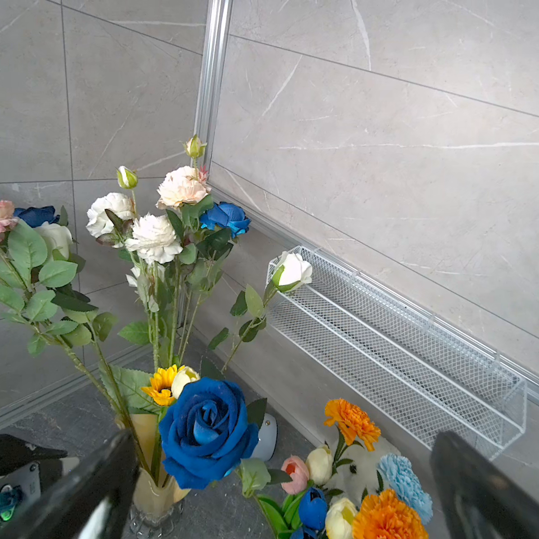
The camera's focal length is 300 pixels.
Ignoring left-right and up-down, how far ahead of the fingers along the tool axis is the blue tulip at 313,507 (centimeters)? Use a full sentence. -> Along where the gripper points, the separation between its tips and the blue tulip at 313,507 is 12.5cm.
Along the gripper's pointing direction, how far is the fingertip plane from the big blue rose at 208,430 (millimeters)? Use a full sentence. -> Along where the gripper points, the separation between its tips and the big blue rose at 208,430 is 81mm.
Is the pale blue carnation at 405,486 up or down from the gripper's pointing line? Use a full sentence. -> In gripper coordinates, the vertical direction toward the pale blue carnation at 405,486 is down.
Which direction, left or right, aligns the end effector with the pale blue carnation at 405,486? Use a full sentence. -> The pale blue carnation at 405,486 is positioned to the gripper's right.
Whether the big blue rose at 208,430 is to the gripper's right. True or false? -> false
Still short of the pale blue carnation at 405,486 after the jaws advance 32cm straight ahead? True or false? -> false
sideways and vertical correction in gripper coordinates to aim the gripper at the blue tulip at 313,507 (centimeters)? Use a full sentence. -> Aligning the claw with the blue tulip at 313,507 in the tool frame takes 2.4cm right and 27.4cm down.
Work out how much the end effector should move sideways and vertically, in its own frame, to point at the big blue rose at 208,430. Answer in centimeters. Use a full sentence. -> The in-plane displacement from the gripper axis to the big blue rose at 208,430 amounts to 5.9cm left and 10.2cm down.
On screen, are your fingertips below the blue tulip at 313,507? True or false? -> False.
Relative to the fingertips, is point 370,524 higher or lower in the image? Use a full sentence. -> Point 370,524 is lower in the image.
